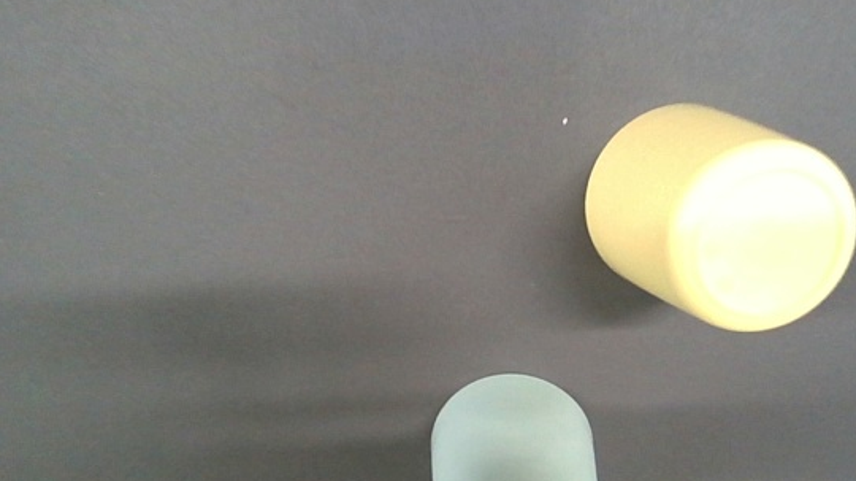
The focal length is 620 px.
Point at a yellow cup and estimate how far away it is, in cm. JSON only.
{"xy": [718, 213], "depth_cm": 17.4}
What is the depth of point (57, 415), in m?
0.27
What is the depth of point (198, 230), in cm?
25.1
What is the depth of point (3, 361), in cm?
26.5
